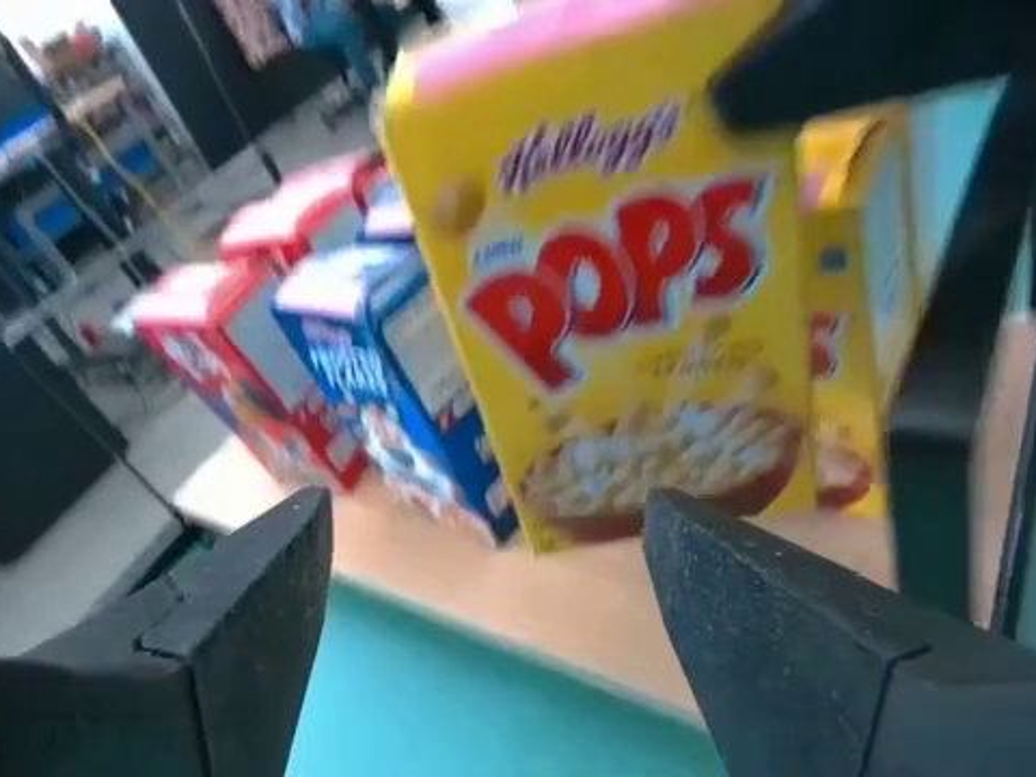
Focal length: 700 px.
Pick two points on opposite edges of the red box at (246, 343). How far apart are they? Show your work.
Actual span ≈ 13.7 cm
Endpoints: (175, 270), (366, 467)
Span in the image = sqrt((366 - 175)^2 + (467 - 270)^2) = 274 px
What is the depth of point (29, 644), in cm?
195.8
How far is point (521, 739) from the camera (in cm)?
26.8
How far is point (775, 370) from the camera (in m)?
0.14
